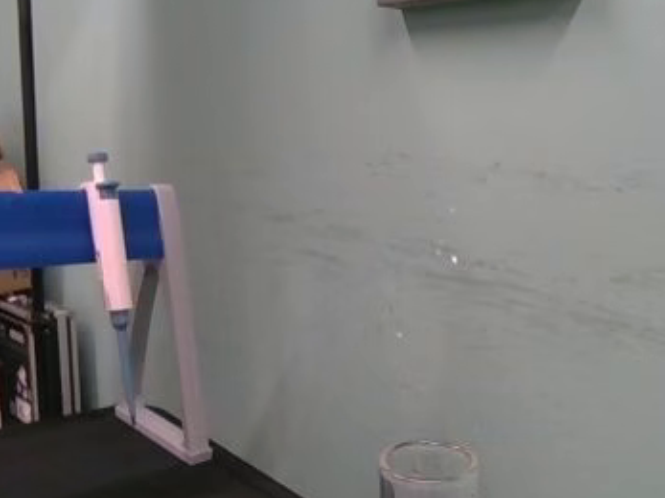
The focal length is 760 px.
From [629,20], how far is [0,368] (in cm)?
164.7

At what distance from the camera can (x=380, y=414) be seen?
102.2 cm

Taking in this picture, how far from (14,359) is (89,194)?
1227 mm

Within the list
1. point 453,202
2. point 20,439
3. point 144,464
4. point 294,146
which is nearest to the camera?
point 144,464

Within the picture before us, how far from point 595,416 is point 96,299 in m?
1.261

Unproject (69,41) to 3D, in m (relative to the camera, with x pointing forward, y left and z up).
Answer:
(1.715, 0.570, 0.450)

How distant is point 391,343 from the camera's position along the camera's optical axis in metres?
0.990

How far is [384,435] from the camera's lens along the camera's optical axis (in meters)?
1.018

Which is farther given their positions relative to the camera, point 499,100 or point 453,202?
point 453,202

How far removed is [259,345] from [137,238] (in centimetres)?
51.6

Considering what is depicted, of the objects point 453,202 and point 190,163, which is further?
point 190,163

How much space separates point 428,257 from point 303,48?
0.368m

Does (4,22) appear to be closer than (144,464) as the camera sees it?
No

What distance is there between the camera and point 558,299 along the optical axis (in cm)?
78.8

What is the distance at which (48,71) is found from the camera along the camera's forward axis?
183.0cm

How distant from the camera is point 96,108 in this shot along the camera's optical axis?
1.639 metres

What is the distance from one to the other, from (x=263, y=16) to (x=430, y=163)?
40.5 cm

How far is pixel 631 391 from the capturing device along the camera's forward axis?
72.7 centimetres

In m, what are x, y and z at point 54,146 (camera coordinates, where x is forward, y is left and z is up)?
(1.842, 0.655, 0.239)

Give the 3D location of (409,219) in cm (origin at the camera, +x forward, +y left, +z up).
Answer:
(95.2, -9.7, 3.6)

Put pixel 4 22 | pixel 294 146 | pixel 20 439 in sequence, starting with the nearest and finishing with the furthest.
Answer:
1. pixel 20 439
2. pixel 294 146
3. pixel 4 22

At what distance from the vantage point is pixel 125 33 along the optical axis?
1508mm

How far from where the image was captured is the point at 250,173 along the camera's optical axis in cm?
121.8
